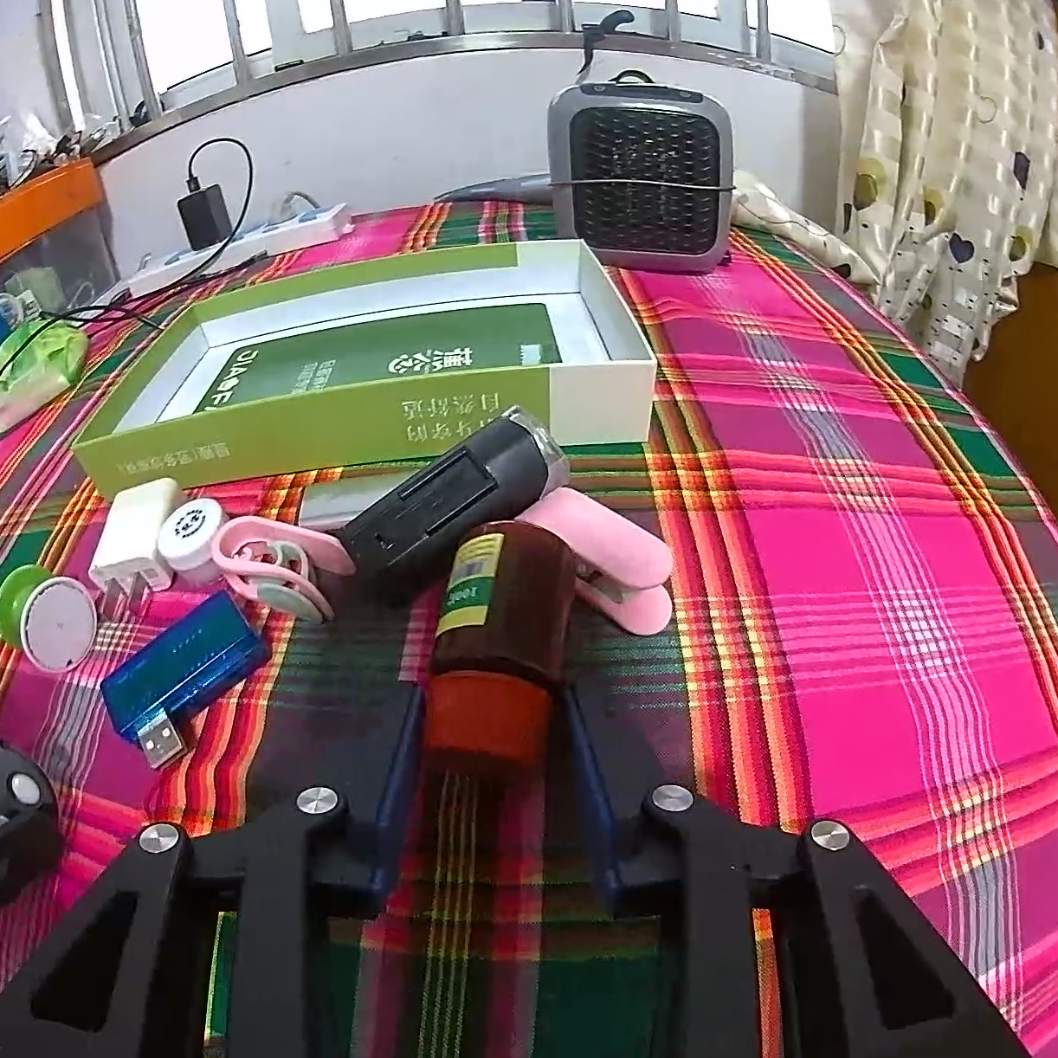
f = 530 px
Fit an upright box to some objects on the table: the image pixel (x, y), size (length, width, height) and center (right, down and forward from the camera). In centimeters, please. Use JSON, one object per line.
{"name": "brown bottle", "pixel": [496, 662], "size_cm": [5.5, 2.7, 3.0], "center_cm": [-0.6, 3.0, 11.9]}

